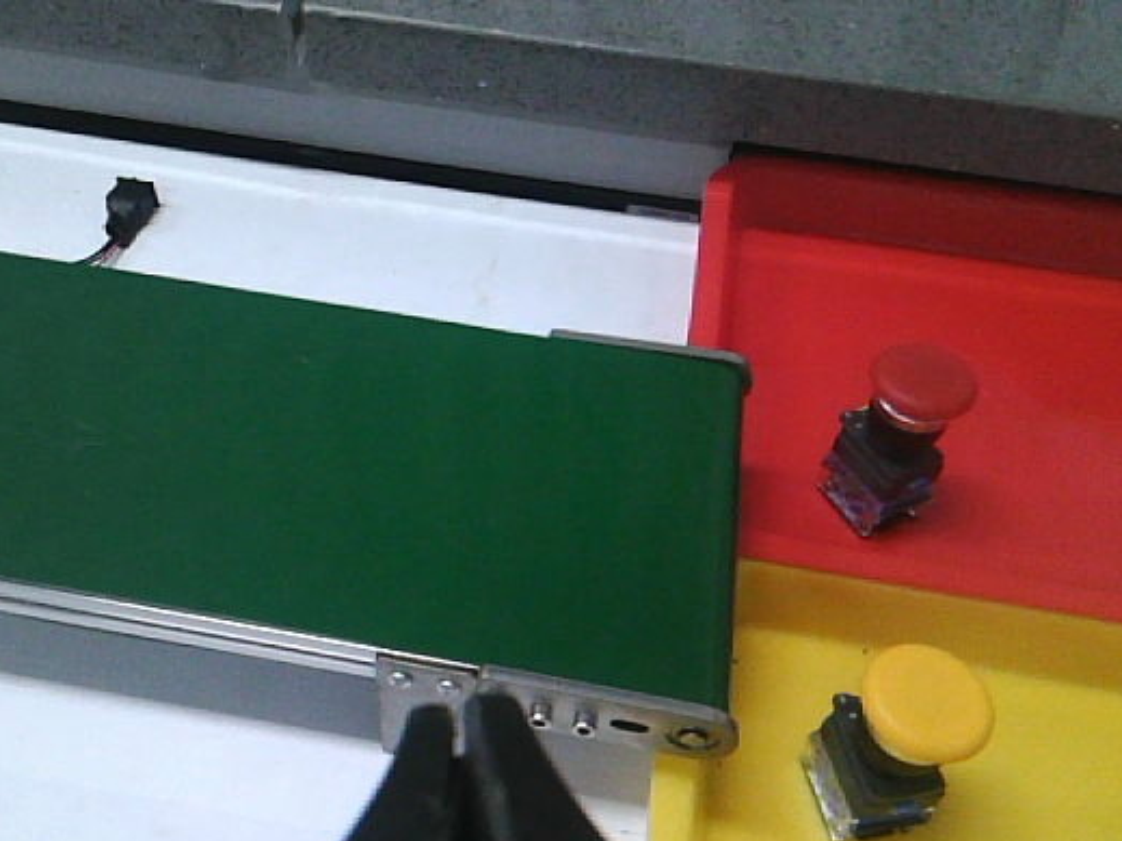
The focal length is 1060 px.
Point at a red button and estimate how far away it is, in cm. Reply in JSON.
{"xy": [924, 383], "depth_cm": 39.2}
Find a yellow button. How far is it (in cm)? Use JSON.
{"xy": [928, 708], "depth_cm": 31.6}
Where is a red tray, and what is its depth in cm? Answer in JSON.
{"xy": [833, 260], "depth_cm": 54.8}
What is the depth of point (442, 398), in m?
0.397
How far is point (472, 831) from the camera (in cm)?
8.9
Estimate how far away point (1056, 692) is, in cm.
40.0
